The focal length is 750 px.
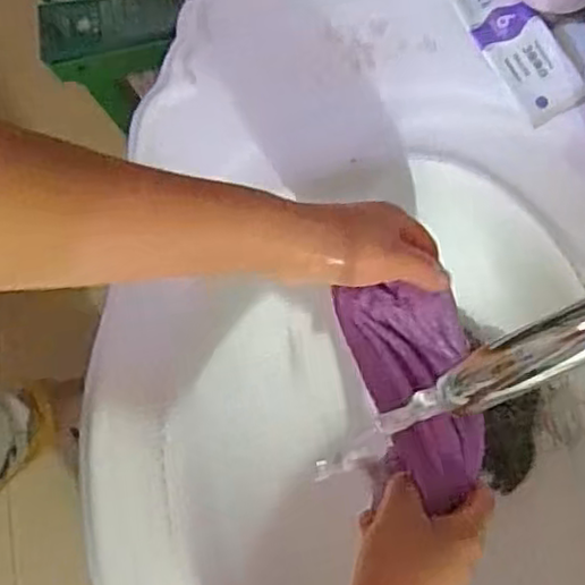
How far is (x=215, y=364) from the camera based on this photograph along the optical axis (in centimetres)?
59.9

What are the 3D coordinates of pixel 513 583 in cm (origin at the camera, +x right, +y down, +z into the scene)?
(16.7, 21.9, 56.9)

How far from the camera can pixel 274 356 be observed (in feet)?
2.041

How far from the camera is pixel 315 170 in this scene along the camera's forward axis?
0.565m

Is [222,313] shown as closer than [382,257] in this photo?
No

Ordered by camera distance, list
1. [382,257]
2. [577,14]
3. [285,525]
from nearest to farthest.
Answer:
1. [382,257]
2. [577,14]
3. [285,525]

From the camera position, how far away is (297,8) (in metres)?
0.577

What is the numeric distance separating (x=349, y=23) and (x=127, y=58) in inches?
8.75

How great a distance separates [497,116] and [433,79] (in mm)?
57

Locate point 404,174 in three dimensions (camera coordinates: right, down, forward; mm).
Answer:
(84, -89, 553)

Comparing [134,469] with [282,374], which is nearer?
[134,469]

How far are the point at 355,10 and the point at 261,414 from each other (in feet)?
1.072

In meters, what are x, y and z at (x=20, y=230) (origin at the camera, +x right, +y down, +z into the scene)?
(-0.128, -0.031, 0.385)

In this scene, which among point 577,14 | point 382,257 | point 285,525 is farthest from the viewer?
point 285,525

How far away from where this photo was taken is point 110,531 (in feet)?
1.821

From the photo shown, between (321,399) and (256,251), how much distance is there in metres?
0.246

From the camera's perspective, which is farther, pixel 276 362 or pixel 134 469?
pixel 276 362

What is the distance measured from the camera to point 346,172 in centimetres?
56.1

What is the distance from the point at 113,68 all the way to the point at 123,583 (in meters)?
0.424

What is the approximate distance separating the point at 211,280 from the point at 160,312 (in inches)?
1.65

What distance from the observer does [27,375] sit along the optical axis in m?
1.119

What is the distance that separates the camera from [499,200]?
1.750 ft

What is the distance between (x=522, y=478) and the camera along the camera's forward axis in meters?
0.611
